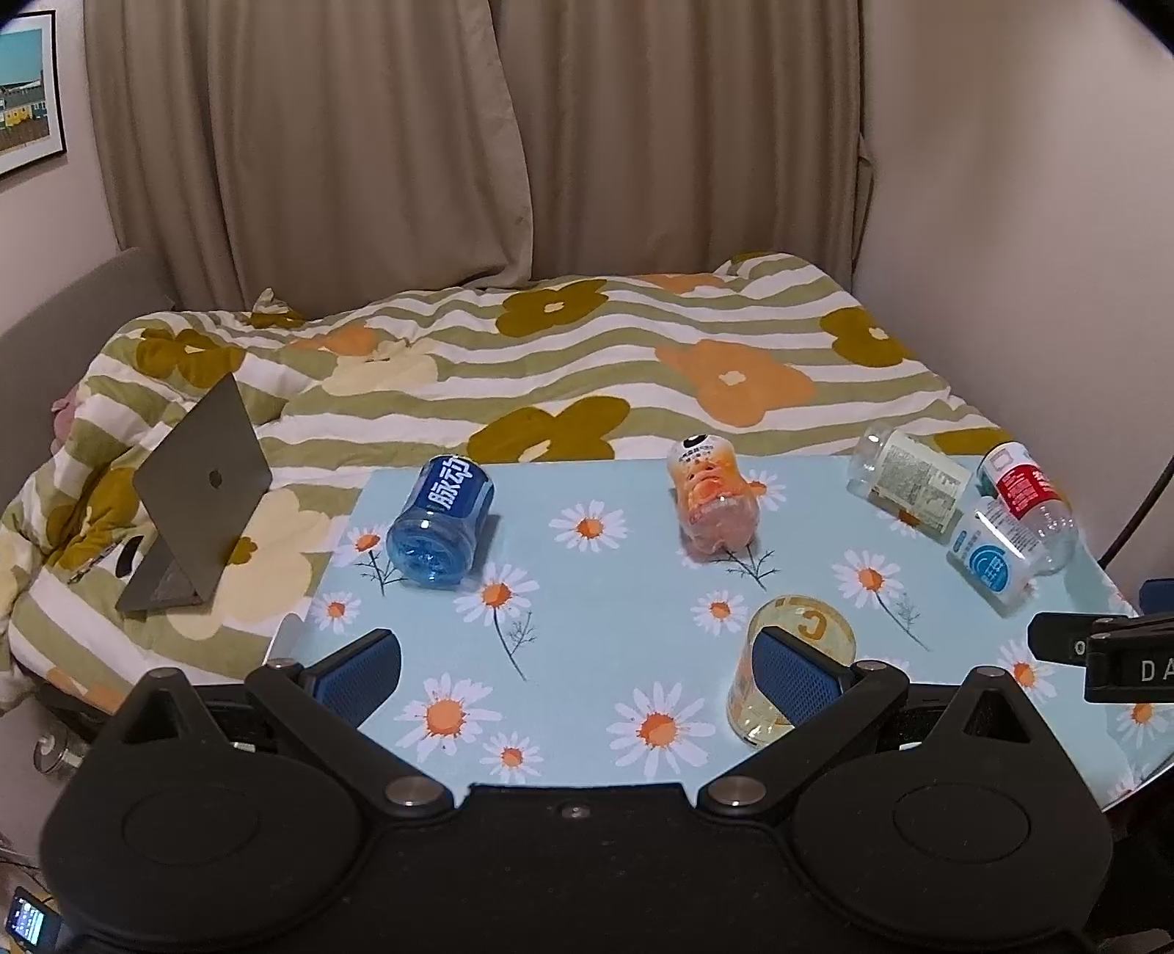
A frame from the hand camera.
Edge to edge, how wide is the blue cup at 441,522? Roughly is fine. Answer in a sentence. The real-world width of the blue cup at 441,522 is close to 6 centimeters.
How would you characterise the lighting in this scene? Dim indoor lighting
closer to camera: the flowered striped quilt at 588,352 or the blue cup at 441,522? Answer in a sentence. Checking the flowered striped quilt at 588,352 against the blue cup at 441,522, the one with less depth is the blue cup.
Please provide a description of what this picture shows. A black gripper is positioned over a light blue, daisy-patterned table surface holding several plastic bottles, with a laptop on a floral, striped bedspread and closed curtains behind it.
If you stretched a string from the flowered striped quilt at 588,352 straight to the open laptop at 199,492, how long would it be? Roughly is fine. Answer in a sentence. The 3D distance between the flowered striped quilt at 588,352 and the open laptop at 199,492 comes to 72 centimeters.
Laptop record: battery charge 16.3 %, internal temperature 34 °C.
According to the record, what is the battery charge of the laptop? 16.3 %
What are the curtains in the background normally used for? Blocking light and providing privacy
